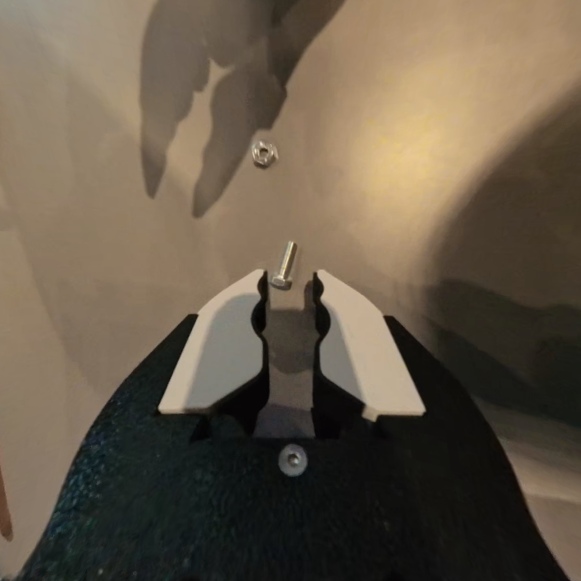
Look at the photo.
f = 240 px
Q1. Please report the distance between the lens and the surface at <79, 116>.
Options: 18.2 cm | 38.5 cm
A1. 18.2 cm

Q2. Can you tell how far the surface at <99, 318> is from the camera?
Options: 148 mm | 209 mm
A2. 209 mm

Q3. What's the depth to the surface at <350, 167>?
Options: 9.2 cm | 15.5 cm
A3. 15.5 cm

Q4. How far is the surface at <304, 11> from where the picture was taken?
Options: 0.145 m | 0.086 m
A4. 0.145 m

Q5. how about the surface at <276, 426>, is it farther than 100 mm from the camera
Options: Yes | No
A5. Yes

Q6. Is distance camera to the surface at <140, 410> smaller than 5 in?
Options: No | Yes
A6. Yes

